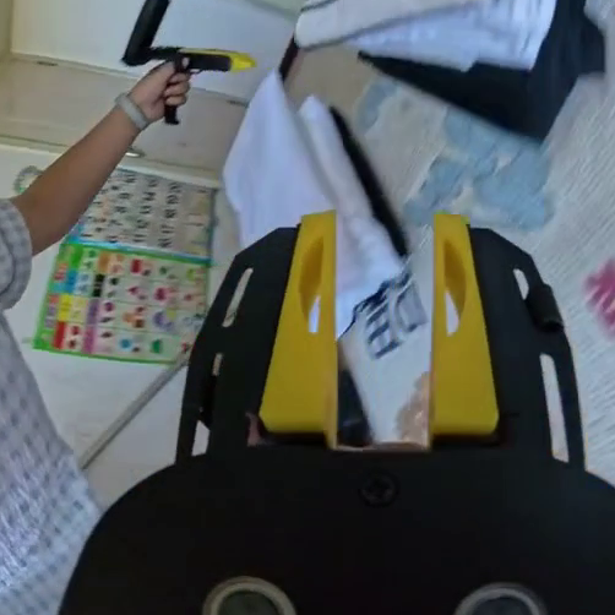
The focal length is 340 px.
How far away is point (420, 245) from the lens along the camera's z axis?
26.3 cm

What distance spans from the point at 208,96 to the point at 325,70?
209.8 centimetres

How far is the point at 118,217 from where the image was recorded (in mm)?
1438

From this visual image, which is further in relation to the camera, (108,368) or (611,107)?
(108,368)

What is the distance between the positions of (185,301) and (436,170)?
130.3 centimetres

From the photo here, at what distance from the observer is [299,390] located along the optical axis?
73 mm

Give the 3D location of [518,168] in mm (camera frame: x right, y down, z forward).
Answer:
(131, -83, 173)

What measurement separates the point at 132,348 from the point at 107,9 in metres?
1.956

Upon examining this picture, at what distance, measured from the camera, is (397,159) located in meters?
0.287

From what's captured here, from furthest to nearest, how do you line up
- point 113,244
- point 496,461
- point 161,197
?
point 161,197, point 113,244, point 496,461

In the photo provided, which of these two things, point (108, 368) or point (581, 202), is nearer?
point (581, 202)

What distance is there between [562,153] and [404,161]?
155 millimetres

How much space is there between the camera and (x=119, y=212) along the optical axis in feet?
4.757

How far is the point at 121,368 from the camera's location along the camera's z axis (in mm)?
1178

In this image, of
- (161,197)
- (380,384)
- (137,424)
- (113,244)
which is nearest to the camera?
(380,384)

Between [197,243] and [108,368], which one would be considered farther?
[197,243]

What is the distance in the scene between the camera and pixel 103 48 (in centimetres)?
165.8

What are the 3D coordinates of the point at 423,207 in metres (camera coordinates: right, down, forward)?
(0.094, -0.080, 0.260)

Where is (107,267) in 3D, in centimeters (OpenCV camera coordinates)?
(-82.5, -11.8, 131.3)

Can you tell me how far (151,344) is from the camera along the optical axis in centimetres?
126.5

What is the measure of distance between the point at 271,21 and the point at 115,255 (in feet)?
5.318

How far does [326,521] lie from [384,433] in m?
0.270

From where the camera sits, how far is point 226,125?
2.026 meters
